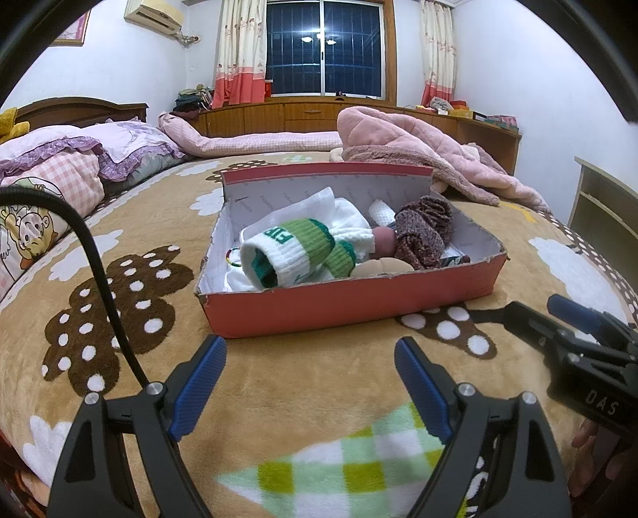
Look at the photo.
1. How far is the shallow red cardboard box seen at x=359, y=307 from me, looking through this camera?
17.5 cm
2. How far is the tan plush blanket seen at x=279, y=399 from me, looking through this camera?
13.8 cm
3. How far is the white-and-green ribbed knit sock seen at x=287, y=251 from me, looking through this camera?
15.4 cm
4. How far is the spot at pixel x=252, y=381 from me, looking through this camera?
14.8 cm
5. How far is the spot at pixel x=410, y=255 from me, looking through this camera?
19.8 cm
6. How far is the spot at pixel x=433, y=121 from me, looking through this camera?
173.6 cm
